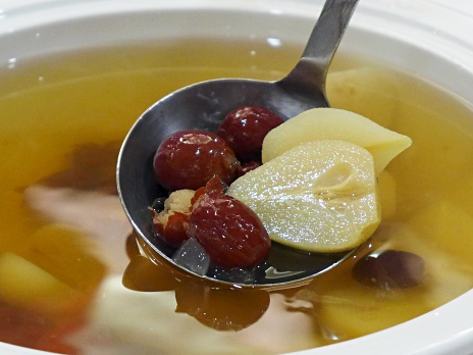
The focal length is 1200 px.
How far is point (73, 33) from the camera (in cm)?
44.4
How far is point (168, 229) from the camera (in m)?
0.353
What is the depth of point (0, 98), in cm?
43.1
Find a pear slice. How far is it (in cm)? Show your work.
Location: (335, 131)
Edge pixels: (269, 132), (410, 140)
Size in the image = √((410 − 269)² + (140 − 132)²) = 141 px
True size ≈ 4.4 cm
Depth = focal length × true size / size in the image = 1200 × 4.4 / 141 = 37.4 cm
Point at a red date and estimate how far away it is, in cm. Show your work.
Location: (227, 229)
Edge pixels: (196, 192), (257, 263)
Size in the image = √((257 − 196)² + (263 − 192)²) = 94 px
True size ≈ 2.7 cm
Depth = focal length × true size / size in the image = 1200 × 2.7 / 94 = 34.5 cm
